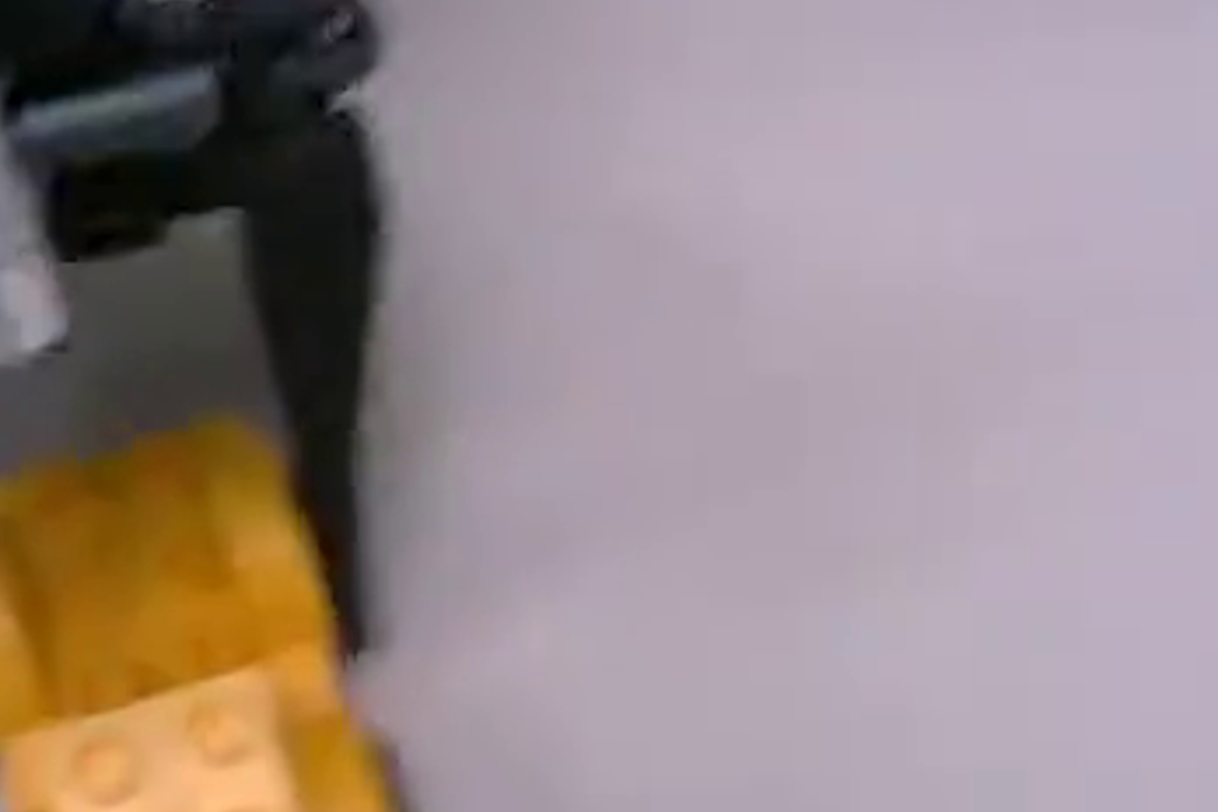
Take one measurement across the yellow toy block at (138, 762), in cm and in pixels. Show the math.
Actual size ≈ 5.0 cm
Endpoints: (9, 805), (342, 695)
Apparent size = √((342 - 9)² + (805 - 695)²) = 351 px
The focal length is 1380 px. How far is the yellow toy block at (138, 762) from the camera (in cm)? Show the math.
Distance = focal length × actual size / apparent size = 1380 × 5.0 / 351 = 19.7 cm
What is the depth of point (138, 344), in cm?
25.5
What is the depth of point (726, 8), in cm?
29.9
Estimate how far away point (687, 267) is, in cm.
27.3
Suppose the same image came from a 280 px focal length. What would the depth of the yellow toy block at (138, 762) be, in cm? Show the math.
Distance = focal length × actual size / apparent size = 280 × 5.0 / 351 = 4.0 cm
